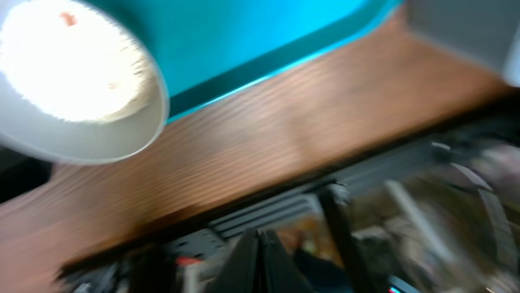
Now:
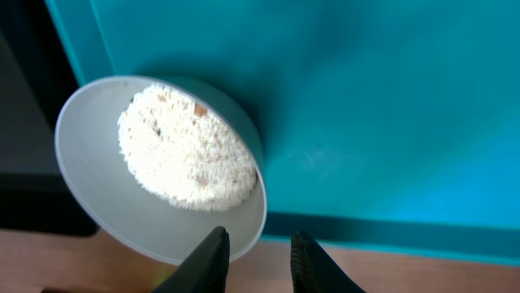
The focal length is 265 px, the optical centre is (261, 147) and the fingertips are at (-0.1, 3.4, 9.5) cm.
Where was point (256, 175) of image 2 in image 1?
[152, 58]
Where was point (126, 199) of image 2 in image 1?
[59, 135]
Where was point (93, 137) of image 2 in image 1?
out of view
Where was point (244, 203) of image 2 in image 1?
[158, 88]
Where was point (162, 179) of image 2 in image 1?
[80, 104]
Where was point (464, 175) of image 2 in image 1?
out of view
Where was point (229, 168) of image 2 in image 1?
[129, 62]
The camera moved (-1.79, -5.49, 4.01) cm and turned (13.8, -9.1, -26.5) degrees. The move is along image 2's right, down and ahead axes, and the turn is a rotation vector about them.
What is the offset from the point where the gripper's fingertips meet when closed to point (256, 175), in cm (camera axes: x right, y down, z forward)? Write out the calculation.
In image 1: (152, 58)
Lens distortion: small
Corrected for the turn = (152, 58) rotated by (-13.8, 9.1, 26.5) degrees = (234, 99)
Disparity in y = 99 - 175 = -76 px
Pixels from centre = 99 - 147 = -48 px
Depth = (focal length * move down - pixels from centre * move ahead) / disparity = (265 * (-5.49) - (-48) * 4.01) / (-76) = (-1454.85 - (-192.48)) / (-76) = -1262.37 / (-76) = 16.6 cm
Right of the camera = (x - centre x) * depth / focal length = (256 - 261) * 16.6 / 265 = -0.3 cm
Down from the camera = (y - centre y) * depth / focal length = (175 - 147) * 16.6 / 265 = 1.8 cm
Offset = (right, down, depth) - fingertips = (-0.3, 1.8, 16.6) - (-0.1, 3.4, 9.5) = (-0.2, -1.6, 7.1) cm
Would closing now pinch that exact spot? no
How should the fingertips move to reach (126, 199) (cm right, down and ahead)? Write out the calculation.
In image 1: (59, 135)
Lens distortion: small
Corrected for the turn = (59, 135) rotated by (-13.8, 9.1, 26.5) degrees = (130, 125)
Disparity in y = 125 - 199 = -74 px
Pixels from centre = 125 - 147 = -22 px
Depth = (focal length * move down - pixels from centre * move ahead) / disparity = (265 * (-5.49) - (-22) * 4.01) / (-74) = (-1454.85 - (-88.22)) / (-74) = -1366.63 / (-74) = 18.5 cm
Right of the camera: about -9.6 cm
Down from the camera: about 3.7 cm
Offset = (right, down, depth) - fingertips = (-9.6, 3.7, 18.5) - (-0.1, 3.4, 9.5) = (-9.5, 0.3, 9.0) cm
Would closing now pinch that exact spot? no
